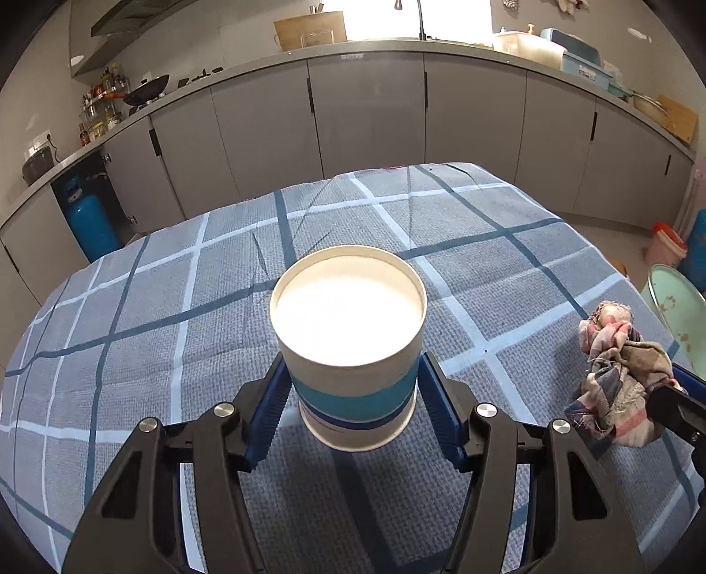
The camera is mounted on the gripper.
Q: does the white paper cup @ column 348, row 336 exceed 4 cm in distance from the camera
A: yes
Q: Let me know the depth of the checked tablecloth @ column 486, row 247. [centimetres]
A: 22.7 cm
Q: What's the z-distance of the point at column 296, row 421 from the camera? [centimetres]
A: 13.7 cm
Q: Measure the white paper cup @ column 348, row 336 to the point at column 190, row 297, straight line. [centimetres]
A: 19.9 cm
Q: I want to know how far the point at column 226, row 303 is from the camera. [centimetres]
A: 20.2 cm
